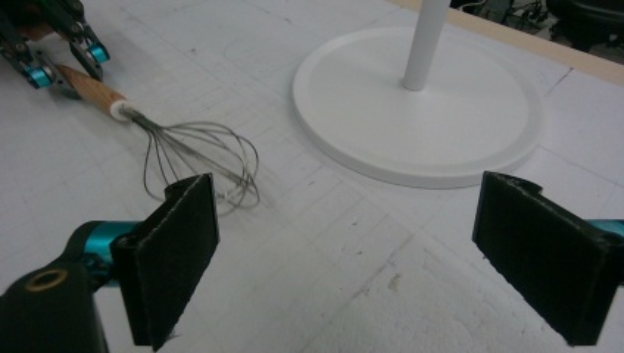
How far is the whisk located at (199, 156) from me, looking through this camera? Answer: around 23.7 cm
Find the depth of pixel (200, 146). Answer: around 24.4 cm
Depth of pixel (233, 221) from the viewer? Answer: around 19.9 cm
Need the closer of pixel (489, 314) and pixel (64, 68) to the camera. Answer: pixel (489, 314)
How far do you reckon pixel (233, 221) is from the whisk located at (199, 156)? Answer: around 6.6 cm
